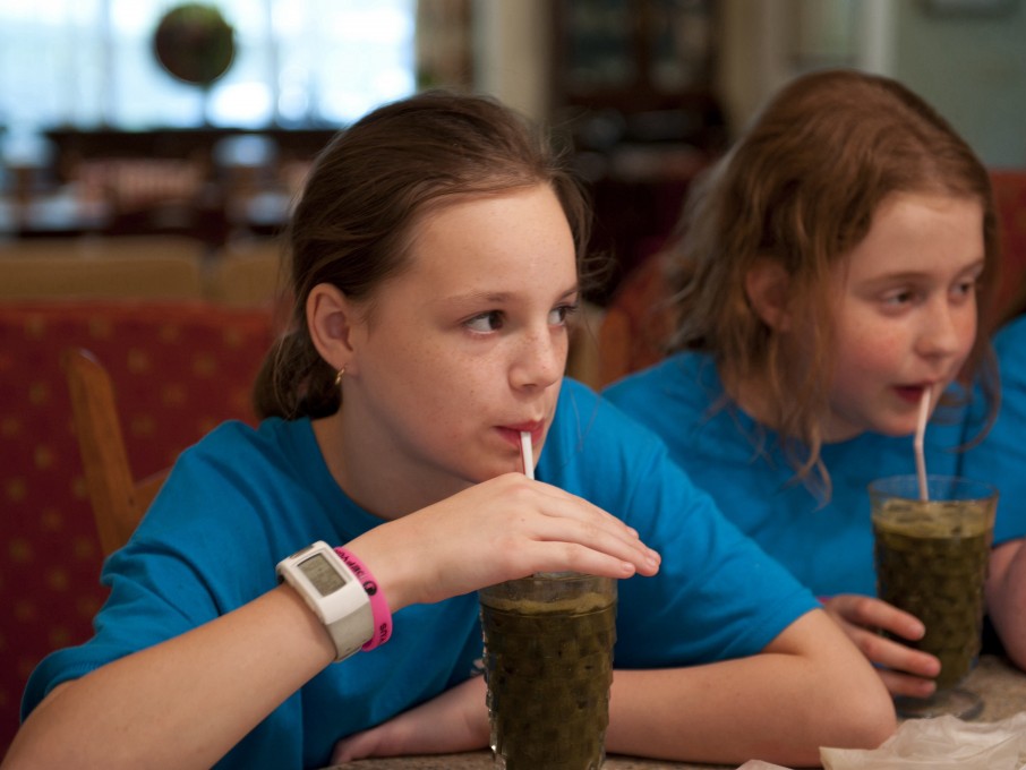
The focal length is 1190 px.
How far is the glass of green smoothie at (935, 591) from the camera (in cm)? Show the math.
Opposite edges: (932, 476), (932, 708)
Physical span ≈ 21.2 cm
Span in pixels = 708 - 476 = 232 px
Distance from the camera = focal length * physical span / span in pixels = 1190 * 21.2 / 232 = 108.7 cm
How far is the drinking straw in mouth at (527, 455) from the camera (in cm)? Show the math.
Opposite edges: (525, 431), (531, 479)
Physical span ≈ 3.9 cm
Span in pixels = sqrt((531 - 525)^2 + (479 - 431)^2) = 48 px
Distance from the camera = focal length * physical span / span in pixels = 1190 * 3.9 / 48 = 96.7 cm
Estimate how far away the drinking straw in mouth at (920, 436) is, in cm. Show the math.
Opposite edges: (927, 387), (921, 501)
Physical span ≈ 11.3 cm
Span in pixels = sqrt((927 - 921)^2 + (501 - 387)^2) = 114 px
Distance from the camera = focal length * physical span / span in pixels = 1190 * 11.3 / 114 = 118.0 cm
